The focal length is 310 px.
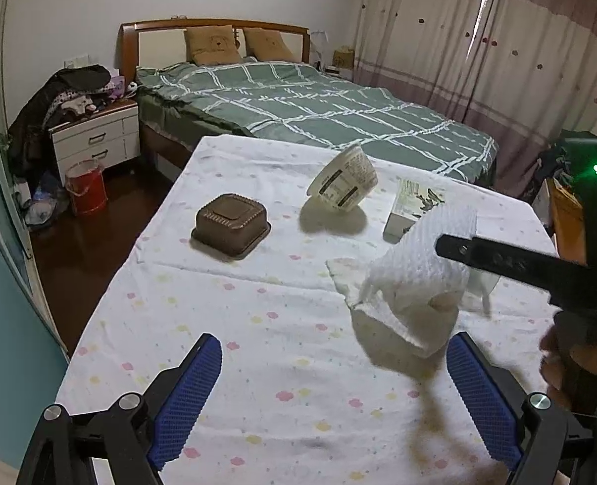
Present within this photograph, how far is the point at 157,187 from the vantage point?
170.4 cm

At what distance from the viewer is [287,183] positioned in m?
0.418

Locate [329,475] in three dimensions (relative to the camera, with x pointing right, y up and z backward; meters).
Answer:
(0.016, -0.144, -0.147)

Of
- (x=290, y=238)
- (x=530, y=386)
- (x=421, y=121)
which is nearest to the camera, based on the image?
(x=530, y=386)

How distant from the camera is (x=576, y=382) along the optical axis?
11.0 cm

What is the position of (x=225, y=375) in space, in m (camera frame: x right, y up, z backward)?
(-0.053, -0.093, -0.196)

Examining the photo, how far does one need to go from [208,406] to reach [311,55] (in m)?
3.428

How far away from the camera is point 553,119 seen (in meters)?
1.919

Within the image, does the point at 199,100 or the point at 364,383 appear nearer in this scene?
the point at 364,383

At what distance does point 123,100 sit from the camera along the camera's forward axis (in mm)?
1547

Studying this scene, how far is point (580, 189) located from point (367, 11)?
3644 millimetres

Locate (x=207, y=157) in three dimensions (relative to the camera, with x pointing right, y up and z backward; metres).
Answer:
(-0.140, 0.130, -0.440)

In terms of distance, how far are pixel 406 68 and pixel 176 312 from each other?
3.335 meters

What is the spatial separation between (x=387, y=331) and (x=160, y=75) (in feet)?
6.899

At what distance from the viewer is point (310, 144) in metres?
1.058

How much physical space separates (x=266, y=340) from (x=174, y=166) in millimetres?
1520

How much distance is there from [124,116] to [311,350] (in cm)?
187.2

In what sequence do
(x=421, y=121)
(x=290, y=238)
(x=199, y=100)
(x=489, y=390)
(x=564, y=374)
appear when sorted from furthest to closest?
1. (x=421, y=121)
2. (x=199, y=100)
3. (x=290, y=238)
4. (x=564, y=374)
5. (x=489, y=390)

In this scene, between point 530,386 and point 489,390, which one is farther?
point 530,386

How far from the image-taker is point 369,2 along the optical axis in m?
2.568

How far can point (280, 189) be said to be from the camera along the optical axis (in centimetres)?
40.4

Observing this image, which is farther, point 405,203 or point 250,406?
point 405,203

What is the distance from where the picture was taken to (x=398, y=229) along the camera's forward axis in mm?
353
